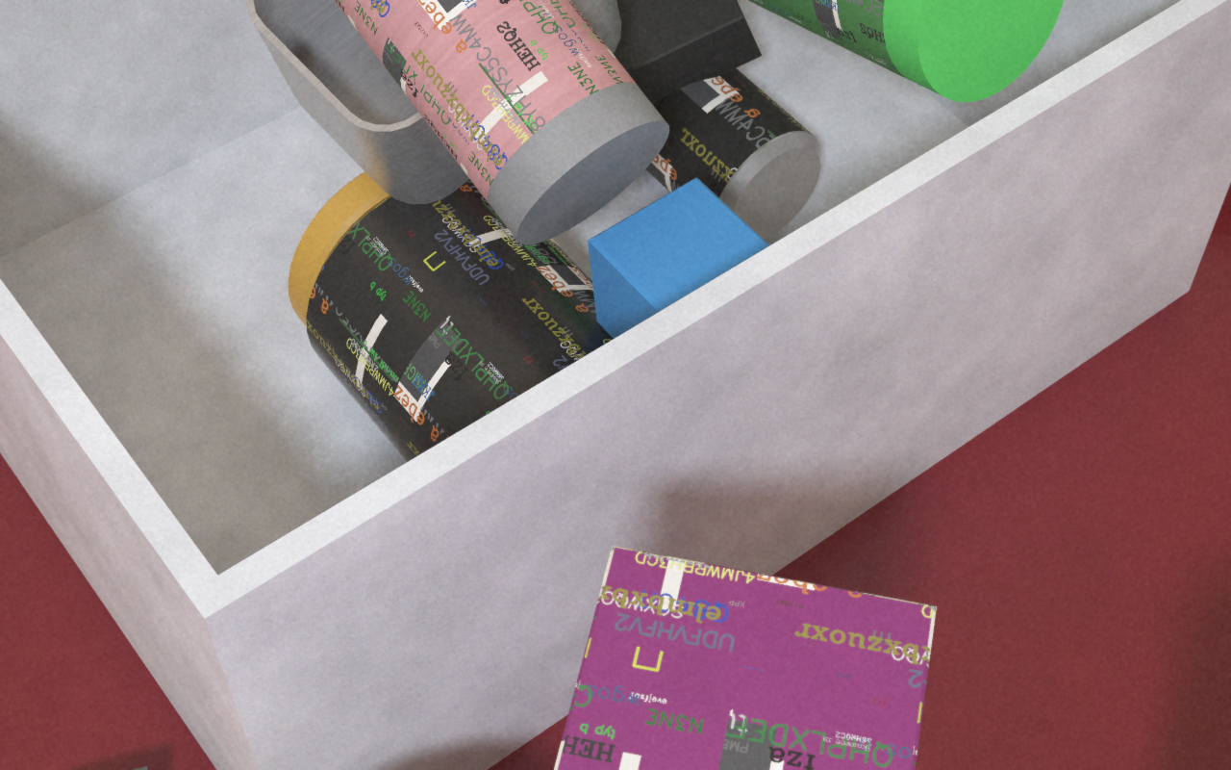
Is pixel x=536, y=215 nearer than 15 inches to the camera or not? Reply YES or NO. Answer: NO
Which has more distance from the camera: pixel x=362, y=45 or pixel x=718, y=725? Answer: pixel x=362, y=45
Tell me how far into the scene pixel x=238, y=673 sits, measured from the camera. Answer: 18.1 inches
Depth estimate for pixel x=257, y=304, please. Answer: 27.8 inches
